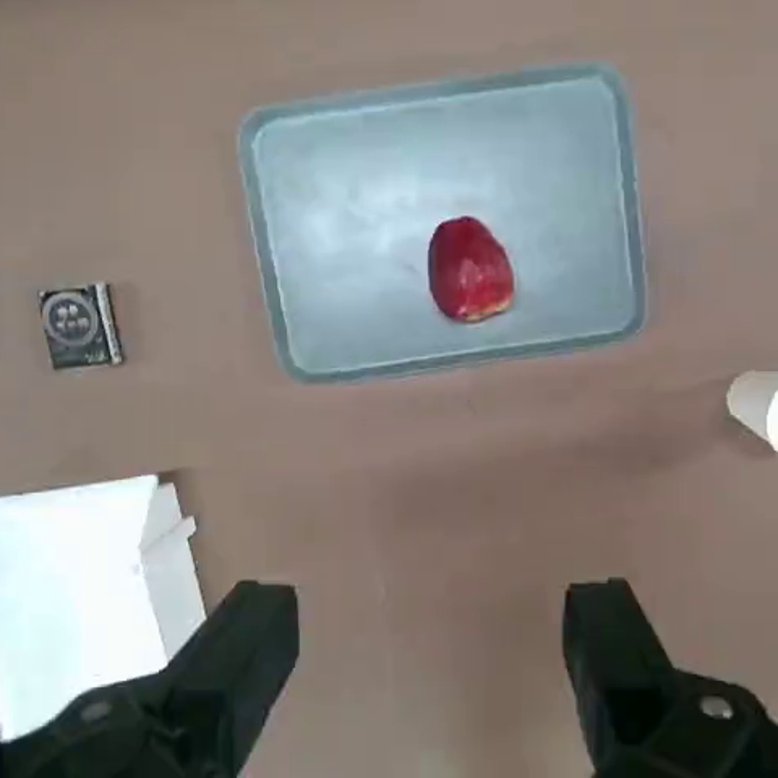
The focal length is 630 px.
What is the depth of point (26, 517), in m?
0.58
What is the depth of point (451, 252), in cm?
51.0
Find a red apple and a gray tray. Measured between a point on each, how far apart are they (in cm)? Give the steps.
Red apple: at (470, 273), depth ≈ 50.3 cm
Gray tray: at (359, 177), depth ≈ 56.5 cm
Difference across the image ≈ 14.2 cm
Depth difference = 56.5 - 50.3 = 6.2 cm
Total distance = sqrt(difference across the image^2 + depth difference^2) = sqrt(14.2^2 + 6.2^2) = 15.5 cm
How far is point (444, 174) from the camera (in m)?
0.57
